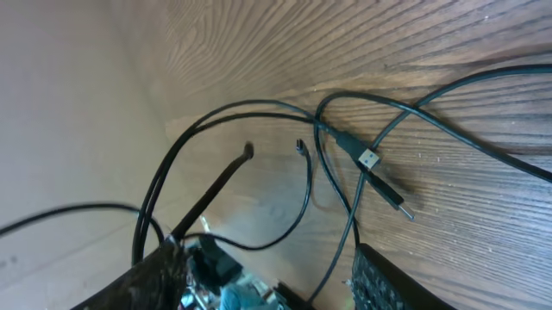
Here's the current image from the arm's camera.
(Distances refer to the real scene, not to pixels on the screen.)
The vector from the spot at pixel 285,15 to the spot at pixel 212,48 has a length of 16.2 cm.
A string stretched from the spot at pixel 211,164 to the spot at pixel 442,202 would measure 46.1 cm.
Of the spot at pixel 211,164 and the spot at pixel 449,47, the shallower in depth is the spot at pixel 449,47.
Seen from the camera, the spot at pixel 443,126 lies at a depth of 17.5 cm.
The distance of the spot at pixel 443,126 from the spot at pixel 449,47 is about 4.7 cm.
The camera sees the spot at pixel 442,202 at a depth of 20.0 cm.
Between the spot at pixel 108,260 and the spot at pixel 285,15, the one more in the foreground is the spot at pixel 285,15.
